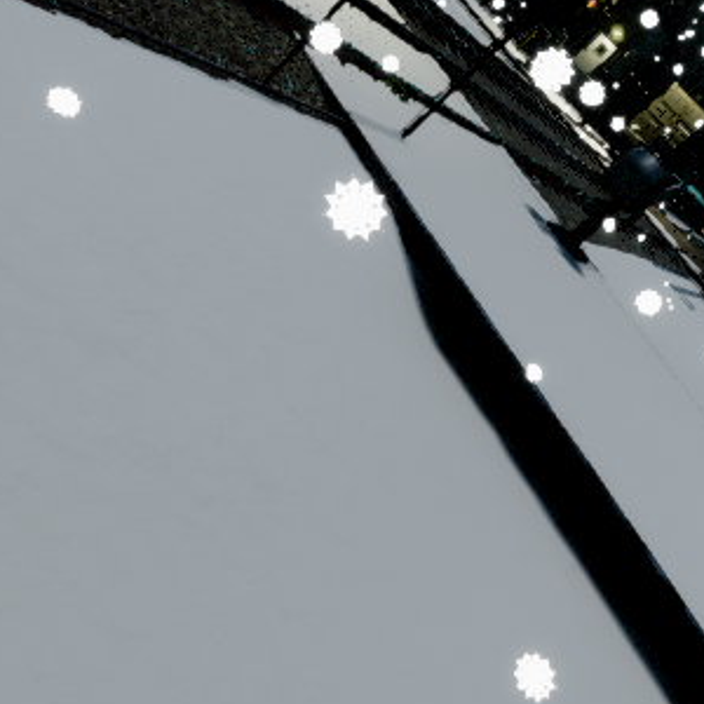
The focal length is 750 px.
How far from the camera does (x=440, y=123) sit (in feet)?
29.8

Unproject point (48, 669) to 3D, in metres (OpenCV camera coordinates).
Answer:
(-0.86, 0.89, 2.51)

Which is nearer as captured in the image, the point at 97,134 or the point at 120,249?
the point at 120,249

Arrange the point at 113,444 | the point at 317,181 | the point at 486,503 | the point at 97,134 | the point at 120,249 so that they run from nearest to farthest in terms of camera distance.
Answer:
the point at 113,444 < the point at 120,249 < the point at 97,134 < the point at 486,503 < the point at 317,181

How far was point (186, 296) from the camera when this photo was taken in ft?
11.9

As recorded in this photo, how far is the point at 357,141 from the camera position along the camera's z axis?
643 cm

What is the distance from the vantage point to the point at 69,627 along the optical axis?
2.63 metres

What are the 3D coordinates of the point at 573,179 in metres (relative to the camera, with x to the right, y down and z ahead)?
(5.37, -4.17, 17.22)

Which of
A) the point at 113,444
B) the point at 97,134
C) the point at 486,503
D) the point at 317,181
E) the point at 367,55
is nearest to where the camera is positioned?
the point at 113,444

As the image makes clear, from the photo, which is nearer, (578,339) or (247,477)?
(247,477)

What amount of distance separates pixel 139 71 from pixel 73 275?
70.5 inches

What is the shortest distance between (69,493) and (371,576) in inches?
61.0

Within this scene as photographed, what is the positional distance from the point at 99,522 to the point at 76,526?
9cm

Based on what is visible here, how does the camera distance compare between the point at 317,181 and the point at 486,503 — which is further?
the point at 317,181

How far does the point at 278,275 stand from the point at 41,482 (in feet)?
6.17

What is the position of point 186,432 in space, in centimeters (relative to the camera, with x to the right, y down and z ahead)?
(-68, 31, 339)

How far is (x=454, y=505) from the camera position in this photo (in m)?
4.71

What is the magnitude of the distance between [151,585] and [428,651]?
146cm

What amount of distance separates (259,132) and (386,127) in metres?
2.22

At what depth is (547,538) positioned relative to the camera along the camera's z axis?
17.5 ft

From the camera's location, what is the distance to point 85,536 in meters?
2.83

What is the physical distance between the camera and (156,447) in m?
3.22

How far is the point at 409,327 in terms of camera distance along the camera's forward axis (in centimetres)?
584
